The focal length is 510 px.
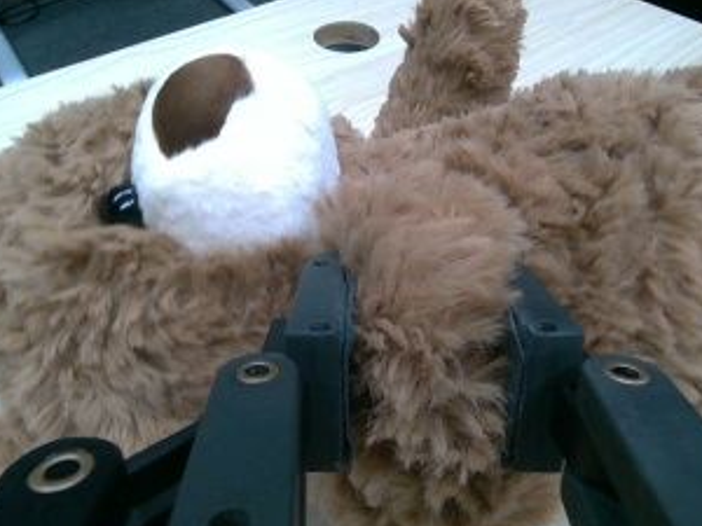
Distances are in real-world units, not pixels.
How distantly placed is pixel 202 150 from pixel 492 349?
0.212 feet

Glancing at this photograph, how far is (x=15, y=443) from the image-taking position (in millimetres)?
97

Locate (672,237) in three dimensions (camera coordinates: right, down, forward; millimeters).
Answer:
(63, -5, 97)

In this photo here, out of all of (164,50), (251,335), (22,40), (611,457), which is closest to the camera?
(611,457)

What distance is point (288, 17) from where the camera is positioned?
406mm

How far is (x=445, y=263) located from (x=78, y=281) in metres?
0.07

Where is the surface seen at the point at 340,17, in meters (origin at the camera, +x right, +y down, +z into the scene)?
(-0.008, -0.196, 0.407)

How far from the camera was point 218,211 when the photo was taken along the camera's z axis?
0.325ft

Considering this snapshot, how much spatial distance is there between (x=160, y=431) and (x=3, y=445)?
2.9 centimetres

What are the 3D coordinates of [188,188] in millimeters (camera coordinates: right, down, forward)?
(-31, -14, 99)

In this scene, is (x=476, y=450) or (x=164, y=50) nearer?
(x=476, y=450)

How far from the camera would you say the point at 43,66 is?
1570 millimetres

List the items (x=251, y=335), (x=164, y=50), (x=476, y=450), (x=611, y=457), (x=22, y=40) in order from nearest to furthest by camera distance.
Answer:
(x=611, y=457), (x=476, y=450), (x=251, y=335), (x=164, y=50), (x=22, y=40)

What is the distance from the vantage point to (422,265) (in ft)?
0.28

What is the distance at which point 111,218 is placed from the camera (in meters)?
0.10

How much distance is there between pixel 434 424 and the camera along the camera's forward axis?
0.273 feet

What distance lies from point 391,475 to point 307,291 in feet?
0.11

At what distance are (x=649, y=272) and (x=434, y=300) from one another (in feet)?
0.15

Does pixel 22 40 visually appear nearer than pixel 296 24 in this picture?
No

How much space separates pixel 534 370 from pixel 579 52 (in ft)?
1.23

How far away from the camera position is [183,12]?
5.964 ft

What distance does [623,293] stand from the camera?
0.318 ft

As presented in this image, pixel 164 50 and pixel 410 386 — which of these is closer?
pixel 410 386
